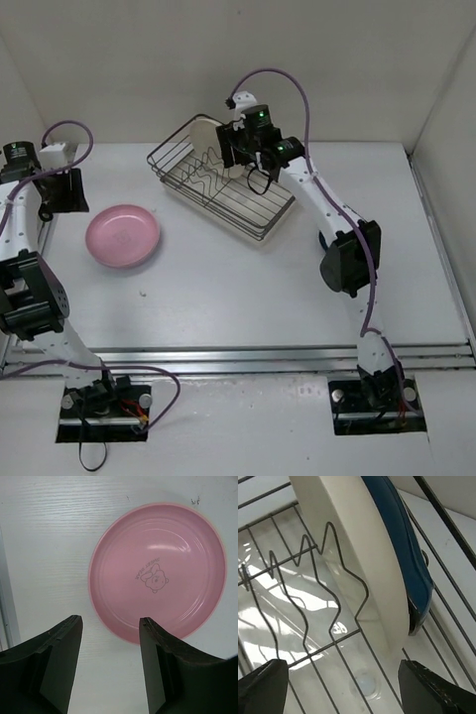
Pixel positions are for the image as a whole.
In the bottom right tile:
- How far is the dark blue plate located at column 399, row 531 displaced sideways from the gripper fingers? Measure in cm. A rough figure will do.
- 4 centimeters to the right.
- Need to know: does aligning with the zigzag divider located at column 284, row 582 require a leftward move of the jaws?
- Yes.
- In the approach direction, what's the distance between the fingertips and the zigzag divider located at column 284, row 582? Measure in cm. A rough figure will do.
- 19 centimeters.
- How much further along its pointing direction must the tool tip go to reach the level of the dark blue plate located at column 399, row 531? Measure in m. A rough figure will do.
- 0.10 meters.
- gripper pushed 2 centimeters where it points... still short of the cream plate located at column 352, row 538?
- Yes.
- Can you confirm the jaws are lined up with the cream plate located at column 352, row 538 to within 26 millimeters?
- No.
